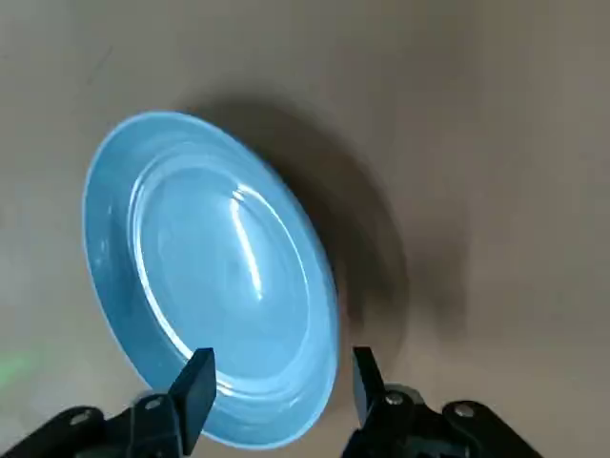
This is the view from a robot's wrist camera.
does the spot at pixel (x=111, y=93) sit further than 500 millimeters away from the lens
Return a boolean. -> false
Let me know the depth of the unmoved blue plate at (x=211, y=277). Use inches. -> 8.3 inches
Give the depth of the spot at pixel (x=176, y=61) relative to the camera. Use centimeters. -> 19.6 centimeters
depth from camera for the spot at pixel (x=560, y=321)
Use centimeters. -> 13.0 centimeters
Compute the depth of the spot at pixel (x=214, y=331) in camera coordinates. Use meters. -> 0.219 meters
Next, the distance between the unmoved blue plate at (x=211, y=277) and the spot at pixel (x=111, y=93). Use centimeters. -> 13.5 centimeters
